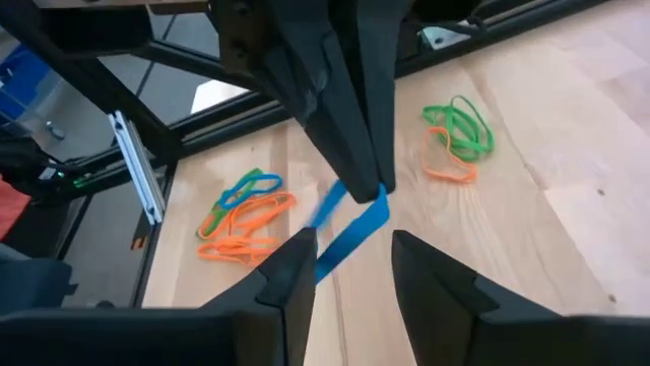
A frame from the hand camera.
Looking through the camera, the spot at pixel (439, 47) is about 15.7 in away.
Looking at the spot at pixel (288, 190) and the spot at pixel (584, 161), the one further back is the spot at pixel (288, 190).
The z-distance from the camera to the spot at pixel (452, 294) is 2.6 in.
